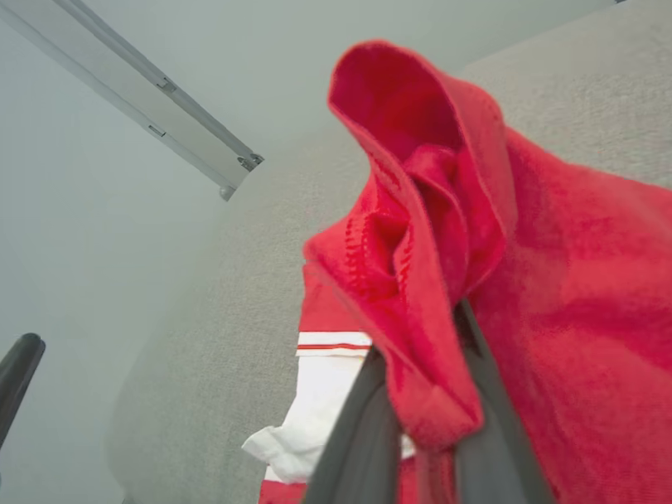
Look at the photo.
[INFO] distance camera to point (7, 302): 85.2 cm.
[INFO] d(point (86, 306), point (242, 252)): 59.0 cm.
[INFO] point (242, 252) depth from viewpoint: 48.9 cm.
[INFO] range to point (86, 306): 91.2 cm.
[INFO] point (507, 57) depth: 34.8 cm.
